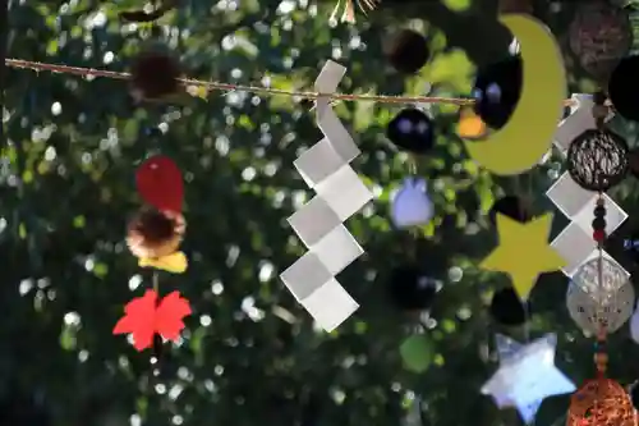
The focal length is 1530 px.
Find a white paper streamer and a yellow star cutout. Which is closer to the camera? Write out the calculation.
White paper streamer: pixel (326, 214), depth: about 133.2 cm
Yellow star cutout: pixel (523, 252), depth: about 117.9 cm
Depths: 117.9 < 133.2
Answer: yellow star cutout
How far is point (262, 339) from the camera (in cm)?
163.3
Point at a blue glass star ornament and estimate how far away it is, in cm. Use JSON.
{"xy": [527, 375], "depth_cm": 134.8}
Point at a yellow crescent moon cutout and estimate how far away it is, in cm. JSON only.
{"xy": [529, 105], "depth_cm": 109.1}
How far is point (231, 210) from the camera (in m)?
1.623
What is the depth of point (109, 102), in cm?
162.2
